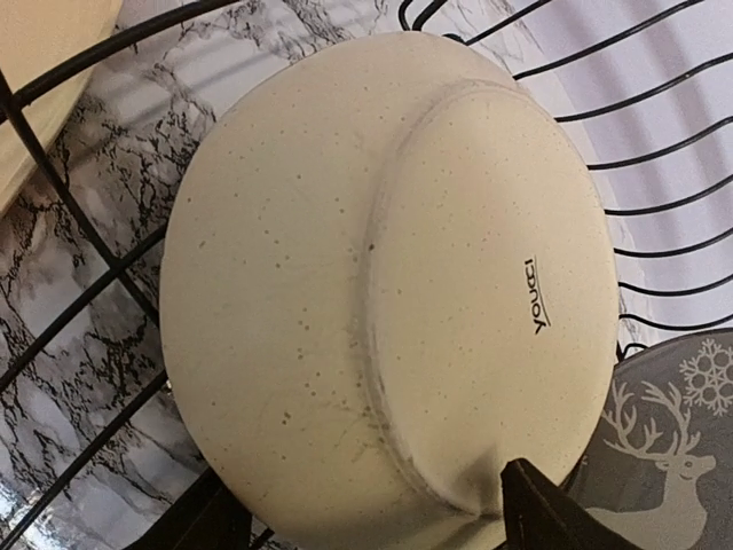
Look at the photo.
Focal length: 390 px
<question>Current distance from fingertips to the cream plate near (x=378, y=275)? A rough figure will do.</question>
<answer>6cm</answer>
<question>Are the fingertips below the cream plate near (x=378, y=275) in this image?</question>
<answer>yes</answer>
